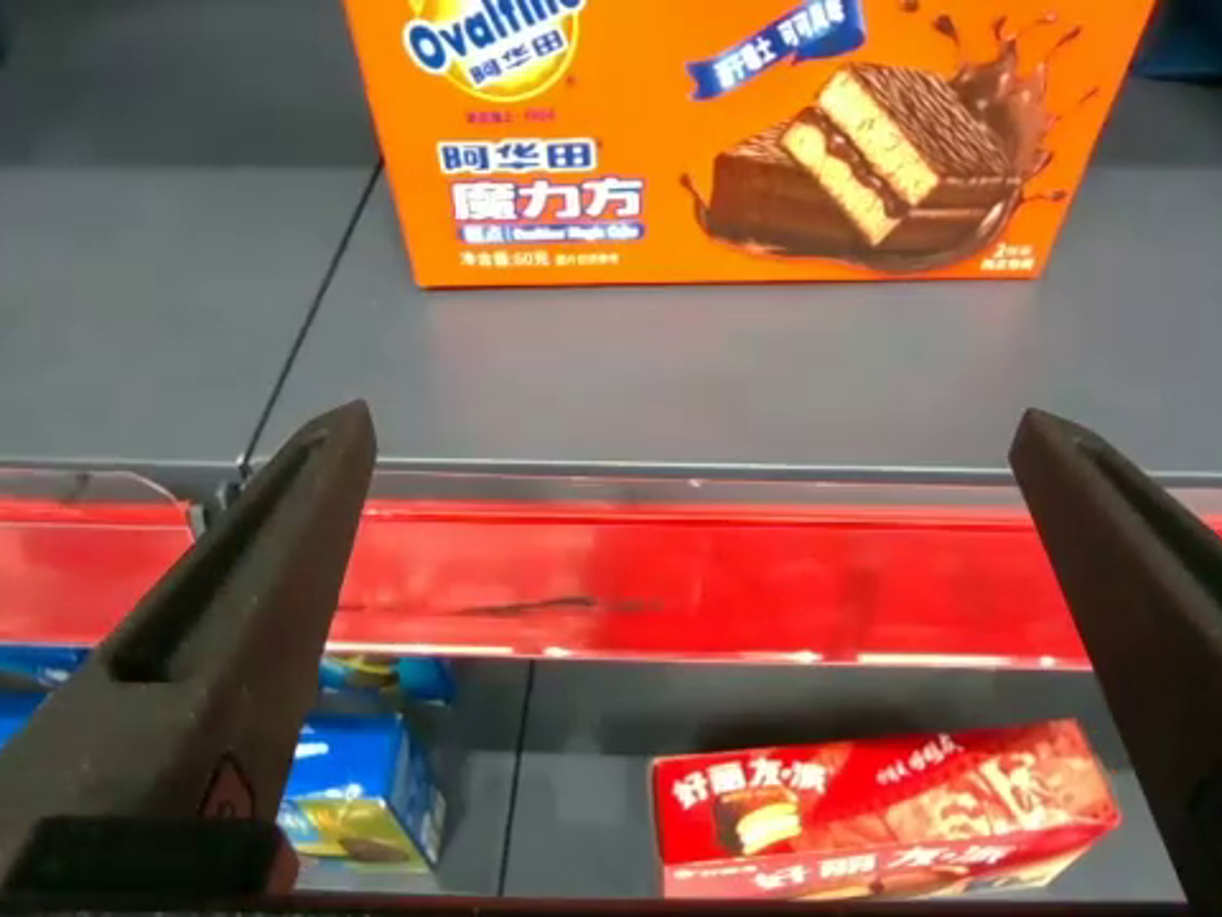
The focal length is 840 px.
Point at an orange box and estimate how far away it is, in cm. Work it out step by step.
Position in the image: (747, 128)
Opposite edges: (380, 145), (1093, 145)
Size in the image = 1093 - 380 = 713 px
Physical size ≈ 18.8 cm
Depth = focal length * physical size / size in the image = 840 * 18.8 / 713 = 22.1 cm
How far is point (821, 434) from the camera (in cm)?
21.4
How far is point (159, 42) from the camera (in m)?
0.365
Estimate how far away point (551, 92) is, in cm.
21.2
